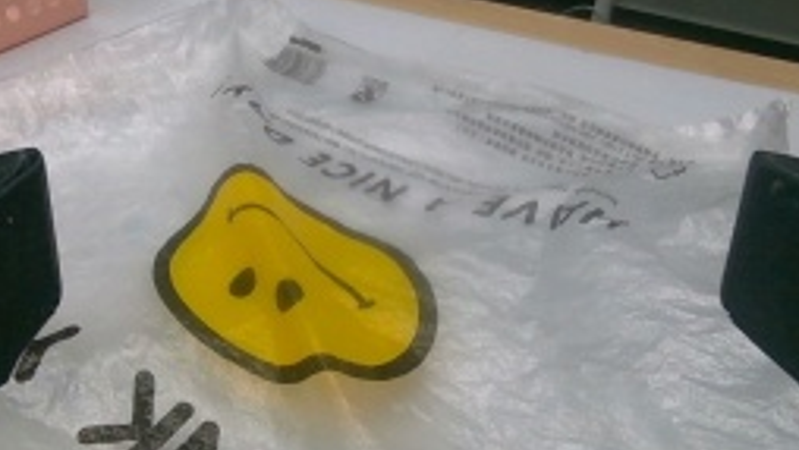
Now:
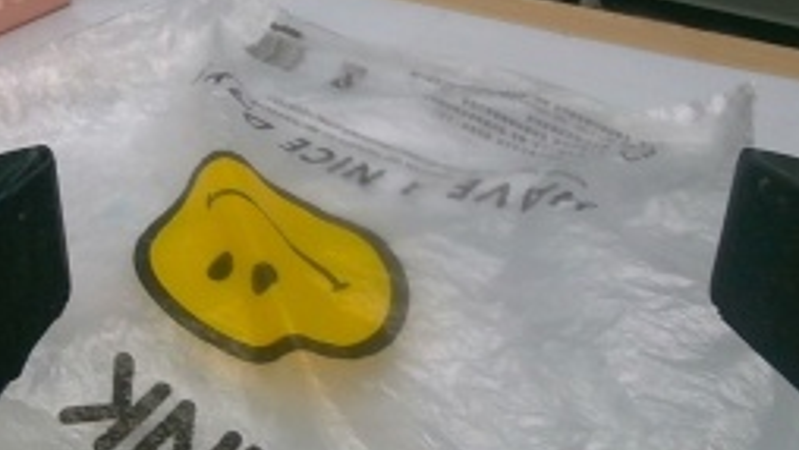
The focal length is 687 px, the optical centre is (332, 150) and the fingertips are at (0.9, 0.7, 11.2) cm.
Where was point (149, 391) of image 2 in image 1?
[170, 411]
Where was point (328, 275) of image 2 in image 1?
[354, 292]
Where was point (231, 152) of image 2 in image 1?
[251, 165]
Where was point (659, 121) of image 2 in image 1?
[688, 138]
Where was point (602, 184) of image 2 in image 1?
[633, 201]
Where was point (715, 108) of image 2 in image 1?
[746, 125]
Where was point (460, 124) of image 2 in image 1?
[485, 139]
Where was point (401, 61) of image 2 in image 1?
[422, 75]
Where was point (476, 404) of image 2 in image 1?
[511, 429]
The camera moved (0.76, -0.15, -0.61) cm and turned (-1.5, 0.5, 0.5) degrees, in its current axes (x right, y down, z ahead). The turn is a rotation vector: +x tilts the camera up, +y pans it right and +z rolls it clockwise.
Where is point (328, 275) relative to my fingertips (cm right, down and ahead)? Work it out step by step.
In image 1: (354, 292)
Lens distortion: small
Corrected for the turn = (354, 292) rotated by (1.5, -0.5, -0.5) degrees = (349, 273)
Parallax in x = 349 - 328 = 21 px
Pixels from centre = 349 - 332 = 17 px
Depth = (focal length * move right - pixels from centre * move ahead) / parallax = (687 * 0.76 - 17 * (-0.61)) / 21 = (522.12 - (-10.37)) / 21 = 532.49 / 21 = 25.4 cm
Right of the camera = (x - centre x) * depth / focal length = (328 - 332) * 25.4 / 687 = -0.1 cm
Down from the camera = (y - centre y) * depth / focal length = (275 - 150) * 25.4 / 687 = 4.6 cm
Offset = (right, down, depth) - fingertips = (-0.1, 4.6, 25.4) - (0.9, 0.7, 11.2) = (-1.0, 3.9, 14.2) cm
Between the fingers? no
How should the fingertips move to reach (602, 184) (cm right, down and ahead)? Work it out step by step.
In image 1: (633, 201)
Lens distortion: small
Corrected for the turn = (633, 201) rotated by (1.5, -0.5, -0.5) degrees = (626, 180)
Parallax in x = 626 - 602 = 24 px
Pixels from centre = 626 - 332 = 294 px
Depth = (focal length * move right - pixels from centre * move ahead) / parallax = (687 * 0.76 - 294 * (-0.61)) / 24 = (522.12 - (-179.34)) / 24 = 701.46 / 24 = 29.2 cm
Right of the camera = (x - centre x) * depth / focal length = (602 - 332) * 29.2 / 687 = 11.5 cm
Down from the camera = (y - centre y) * depth / focal length = (184 - 150) * 29.2 / 687 = 1.4 cm
Offset = (right, down, depth) - fingertips = (11.5, 1.4, 29.2) - (0.9, 0.7, 11.2) = (10.6, 0.7, 18.0) cm
Between the fingers? no
